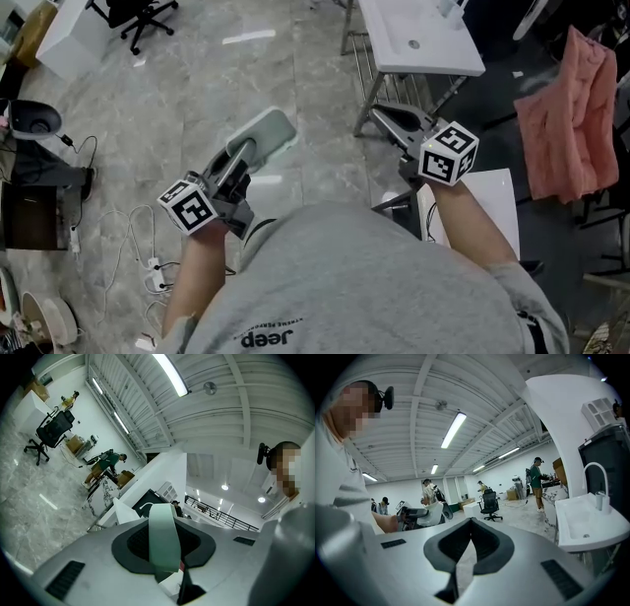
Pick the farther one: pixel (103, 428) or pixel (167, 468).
pixel (103, 428)

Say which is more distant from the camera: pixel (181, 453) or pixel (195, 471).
pixel (195, 471)

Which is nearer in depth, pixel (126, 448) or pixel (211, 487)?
pixel (126, 448)

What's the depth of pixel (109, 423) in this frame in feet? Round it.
11

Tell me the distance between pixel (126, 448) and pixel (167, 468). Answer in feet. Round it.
12

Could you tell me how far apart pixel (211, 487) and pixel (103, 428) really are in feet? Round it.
30

